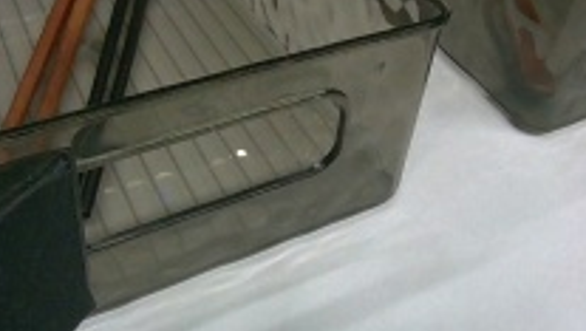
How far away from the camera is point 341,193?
204 millimetres

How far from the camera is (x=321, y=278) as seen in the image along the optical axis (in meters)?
0.200

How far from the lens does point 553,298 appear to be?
198mm

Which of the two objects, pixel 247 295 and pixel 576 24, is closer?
pixel 247 295

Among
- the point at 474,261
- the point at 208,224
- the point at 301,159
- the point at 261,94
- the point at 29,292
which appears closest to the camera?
the point at 29,292

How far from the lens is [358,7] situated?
216mm

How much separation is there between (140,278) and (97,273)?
1.5 centimetres

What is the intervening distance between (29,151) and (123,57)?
139mm

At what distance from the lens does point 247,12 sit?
299mm

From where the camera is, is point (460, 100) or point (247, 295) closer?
point (247, 295)

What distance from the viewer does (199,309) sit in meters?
0.190

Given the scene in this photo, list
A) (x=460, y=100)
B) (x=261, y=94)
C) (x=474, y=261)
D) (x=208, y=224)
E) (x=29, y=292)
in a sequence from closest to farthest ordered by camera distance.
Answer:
(x=29, y=292) → (x=261, y=94) → (x=208, y=224) → (x=474, y=261) → (x=460, y=100)

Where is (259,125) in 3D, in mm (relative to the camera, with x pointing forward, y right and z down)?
(243, -13, -16)

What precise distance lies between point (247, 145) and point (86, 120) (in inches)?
4.10

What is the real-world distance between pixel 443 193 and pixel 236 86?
0.110 metres

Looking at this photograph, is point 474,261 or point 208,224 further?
point 474,261

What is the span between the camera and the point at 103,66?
25.9cm

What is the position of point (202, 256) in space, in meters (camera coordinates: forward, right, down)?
(0.191, -0.027, 0.028)

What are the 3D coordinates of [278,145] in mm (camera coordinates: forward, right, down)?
(237, -5, -8)

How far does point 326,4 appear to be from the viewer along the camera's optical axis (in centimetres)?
23.4

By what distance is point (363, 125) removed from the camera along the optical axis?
0.185 meters

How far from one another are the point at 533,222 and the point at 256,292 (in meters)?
0.105
